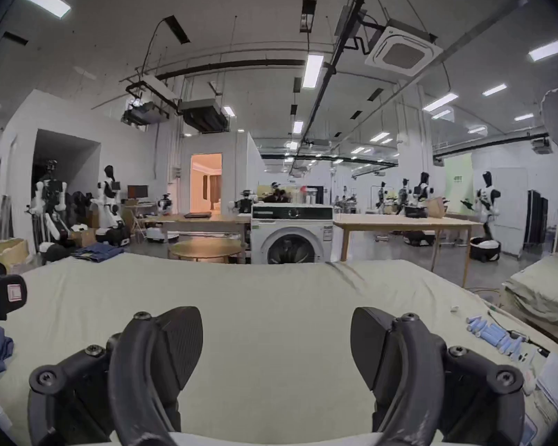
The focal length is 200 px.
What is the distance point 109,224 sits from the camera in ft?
9.566

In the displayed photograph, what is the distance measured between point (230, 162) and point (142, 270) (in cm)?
584.0

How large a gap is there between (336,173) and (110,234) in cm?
777.1

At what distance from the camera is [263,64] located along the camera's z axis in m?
3.130

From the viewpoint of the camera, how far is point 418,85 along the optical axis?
15.620 feet

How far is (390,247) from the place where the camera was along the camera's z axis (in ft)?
11.629

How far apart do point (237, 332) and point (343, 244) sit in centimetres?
117.7

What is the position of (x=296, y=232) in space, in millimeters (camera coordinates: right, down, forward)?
(125, 64, 1372)

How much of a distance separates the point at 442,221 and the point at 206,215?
2257 millimetres

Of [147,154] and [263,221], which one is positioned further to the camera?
[147,154]

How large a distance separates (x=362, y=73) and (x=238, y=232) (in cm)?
684.2

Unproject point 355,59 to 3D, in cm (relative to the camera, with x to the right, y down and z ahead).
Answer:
(229.1, -486.3, 422.9)

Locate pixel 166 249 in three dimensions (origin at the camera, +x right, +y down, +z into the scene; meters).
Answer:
(-1.080, 0.259, 1.694)

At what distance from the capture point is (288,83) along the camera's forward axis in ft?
19.889

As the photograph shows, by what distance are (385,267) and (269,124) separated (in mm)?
8830

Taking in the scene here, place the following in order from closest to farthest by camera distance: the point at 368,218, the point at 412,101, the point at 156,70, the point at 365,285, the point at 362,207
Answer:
the point at 365,285 < the point at 368,218 < the point at 156,70 < the point at 412,101 < the point at 362,207

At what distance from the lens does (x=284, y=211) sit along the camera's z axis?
4.459 ft

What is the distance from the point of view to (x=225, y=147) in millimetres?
6003

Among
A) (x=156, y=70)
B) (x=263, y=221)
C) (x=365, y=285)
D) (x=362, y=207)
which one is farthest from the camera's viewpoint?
(x=362, y=207)

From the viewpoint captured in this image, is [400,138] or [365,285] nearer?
[365,285]

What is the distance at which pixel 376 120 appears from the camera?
22.931ft

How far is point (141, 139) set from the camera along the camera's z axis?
470.9 centimetres
